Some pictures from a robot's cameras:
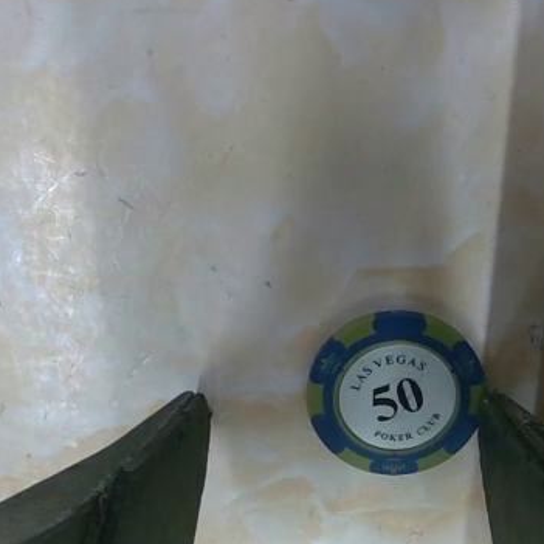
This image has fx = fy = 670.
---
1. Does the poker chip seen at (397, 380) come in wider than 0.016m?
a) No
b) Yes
b
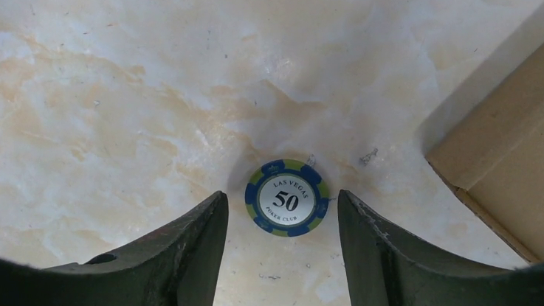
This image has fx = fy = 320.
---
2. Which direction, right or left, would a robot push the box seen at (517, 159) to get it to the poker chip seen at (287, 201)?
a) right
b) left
b
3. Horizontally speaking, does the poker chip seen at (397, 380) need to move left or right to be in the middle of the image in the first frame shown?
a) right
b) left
b
